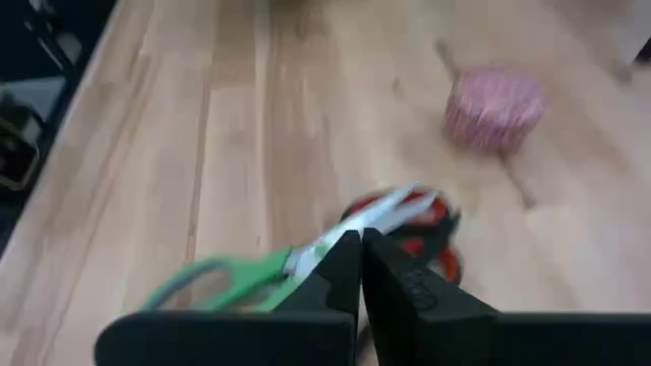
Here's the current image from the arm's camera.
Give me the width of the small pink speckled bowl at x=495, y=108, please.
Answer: The small pink speckled bowl at x=495, y=108 measures 0.059 meters across.
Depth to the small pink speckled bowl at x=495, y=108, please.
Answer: Relative to the camera, the small pink speckled bowl at x=495, y=108 sits at a depth of 0.219 meters.
